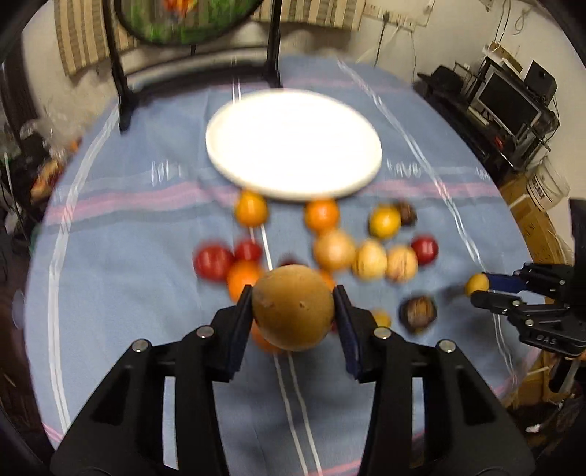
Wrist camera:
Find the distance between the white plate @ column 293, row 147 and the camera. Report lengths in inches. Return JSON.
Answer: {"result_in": 12.5}
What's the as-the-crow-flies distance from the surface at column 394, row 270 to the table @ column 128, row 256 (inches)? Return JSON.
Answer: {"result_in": 11.8}
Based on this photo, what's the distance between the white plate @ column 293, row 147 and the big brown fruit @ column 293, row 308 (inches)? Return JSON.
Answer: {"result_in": 10.7}
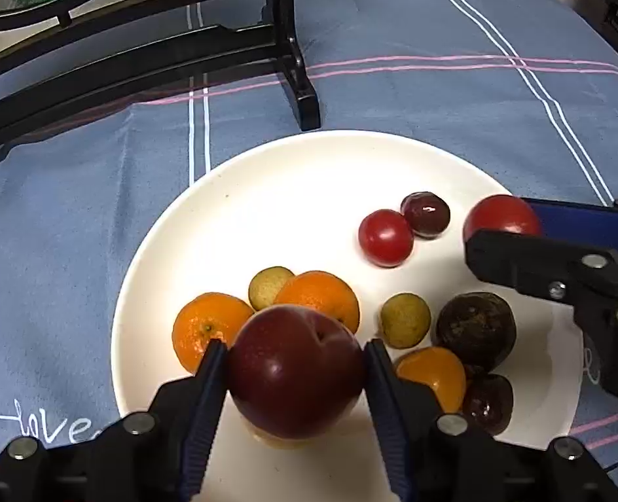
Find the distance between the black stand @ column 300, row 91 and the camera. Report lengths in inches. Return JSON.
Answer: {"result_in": 11.7}
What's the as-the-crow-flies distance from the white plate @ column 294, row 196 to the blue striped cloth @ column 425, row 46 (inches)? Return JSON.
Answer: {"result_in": 8.7}
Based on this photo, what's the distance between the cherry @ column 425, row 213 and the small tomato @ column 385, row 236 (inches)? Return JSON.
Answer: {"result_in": 1.1}
